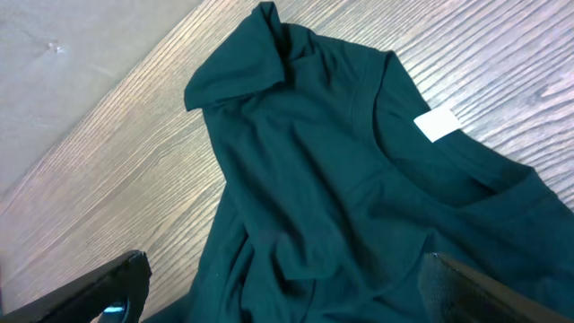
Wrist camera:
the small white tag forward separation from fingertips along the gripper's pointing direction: 0.21 metres
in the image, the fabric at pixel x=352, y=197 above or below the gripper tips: above
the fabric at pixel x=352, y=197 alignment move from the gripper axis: right: 0.07 metres / down: 0.09 metres
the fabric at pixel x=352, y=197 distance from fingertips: 0.23 metres
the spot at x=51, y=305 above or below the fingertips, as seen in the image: below
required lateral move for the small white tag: right
